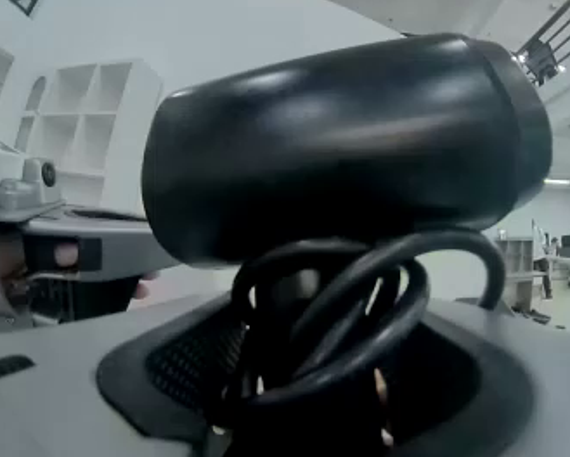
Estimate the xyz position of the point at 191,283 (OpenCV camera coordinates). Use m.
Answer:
(-0.455, 0.276, 1.284)

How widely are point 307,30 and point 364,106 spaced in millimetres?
1567

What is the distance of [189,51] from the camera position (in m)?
1.29

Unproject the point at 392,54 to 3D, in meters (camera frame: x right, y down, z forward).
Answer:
(0.038, -0.061, 0.074)

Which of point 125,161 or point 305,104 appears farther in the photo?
point 125,161

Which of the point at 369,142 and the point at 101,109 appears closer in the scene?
the point at 369,142

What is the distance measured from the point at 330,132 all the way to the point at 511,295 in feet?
17.76

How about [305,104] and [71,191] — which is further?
[71,191]

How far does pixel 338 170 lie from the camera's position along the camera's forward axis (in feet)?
0.27

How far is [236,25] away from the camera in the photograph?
1255mm

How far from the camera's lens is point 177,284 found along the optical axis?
1.29m

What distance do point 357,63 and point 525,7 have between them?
5802 mm

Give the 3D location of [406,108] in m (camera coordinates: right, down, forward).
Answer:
(0.039, -0.037, 0.072)

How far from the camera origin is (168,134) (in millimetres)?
94

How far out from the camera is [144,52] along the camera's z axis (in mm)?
1329

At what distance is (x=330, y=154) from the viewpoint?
79mm

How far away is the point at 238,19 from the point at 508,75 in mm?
1724

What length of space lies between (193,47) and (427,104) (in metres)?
1.71

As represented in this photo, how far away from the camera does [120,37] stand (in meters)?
1.35

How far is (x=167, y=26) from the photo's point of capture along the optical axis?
4.294 feet
